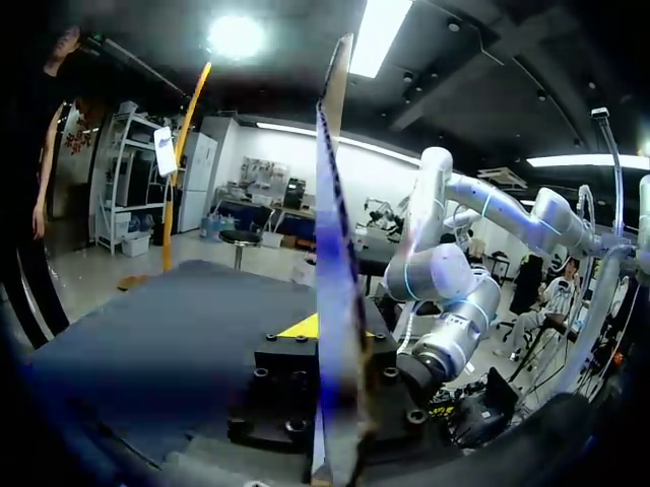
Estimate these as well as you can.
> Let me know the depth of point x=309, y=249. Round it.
The camera is 4.3 m from point x=309, y=249.
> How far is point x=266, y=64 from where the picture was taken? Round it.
It's roughly 2.6 m from the lens.
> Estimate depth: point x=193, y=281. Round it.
0.5 m or so.
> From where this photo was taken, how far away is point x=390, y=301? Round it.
Estimated at 2.0 m.
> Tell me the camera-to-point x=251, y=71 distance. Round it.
Looks like 2.8 m.
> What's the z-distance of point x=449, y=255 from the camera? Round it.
Looks like 0.3 m.
